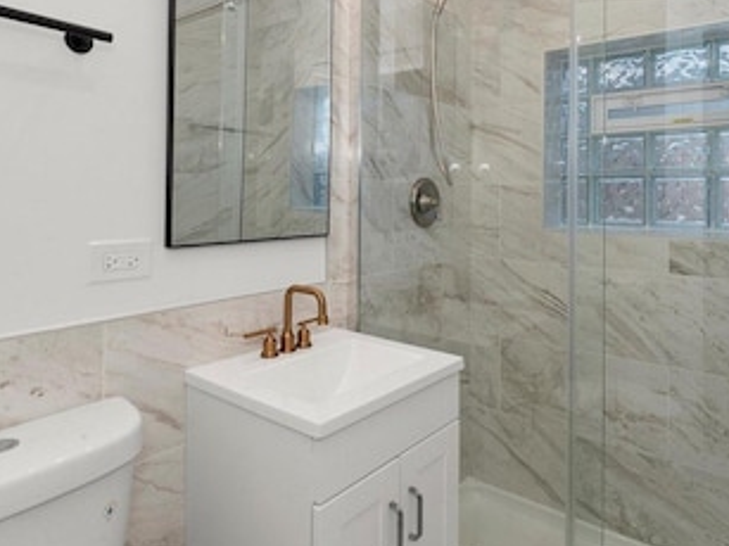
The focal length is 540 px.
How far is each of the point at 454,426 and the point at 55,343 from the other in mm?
869

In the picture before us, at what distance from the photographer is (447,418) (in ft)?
4.35

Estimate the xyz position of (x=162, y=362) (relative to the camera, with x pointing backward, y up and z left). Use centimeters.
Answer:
(-123, -17, 42)

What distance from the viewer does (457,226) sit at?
1.81m

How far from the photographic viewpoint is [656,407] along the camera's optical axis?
5.75 ft

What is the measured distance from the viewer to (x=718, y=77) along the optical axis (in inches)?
58.7

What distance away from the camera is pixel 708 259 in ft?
5.19

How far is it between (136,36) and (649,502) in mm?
2003

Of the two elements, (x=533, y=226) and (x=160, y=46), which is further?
(x=533, y=226)

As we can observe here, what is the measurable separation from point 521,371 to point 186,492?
0.99m

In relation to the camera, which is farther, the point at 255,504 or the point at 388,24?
the point at 388,24

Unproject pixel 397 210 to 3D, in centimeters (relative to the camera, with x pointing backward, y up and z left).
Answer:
(-175, 22, -12)

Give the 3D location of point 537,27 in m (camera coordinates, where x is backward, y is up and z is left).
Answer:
(-1.56, 0.79, -0.56)

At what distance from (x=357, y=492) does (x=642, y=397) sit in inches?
45.4

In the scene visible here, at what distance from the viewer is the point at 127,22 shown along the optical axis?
1090 mm

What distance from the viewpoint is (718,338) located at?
161 cm

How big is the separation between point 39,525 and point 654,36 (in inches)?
75.5

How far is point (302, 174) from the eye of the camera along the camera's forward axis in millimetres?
1489

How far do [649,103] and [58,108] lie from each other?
162cm

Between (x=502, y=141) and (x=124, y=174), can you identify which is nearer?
(x=124, y=174)

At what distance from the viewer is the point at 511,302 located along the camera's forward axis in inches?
67.6
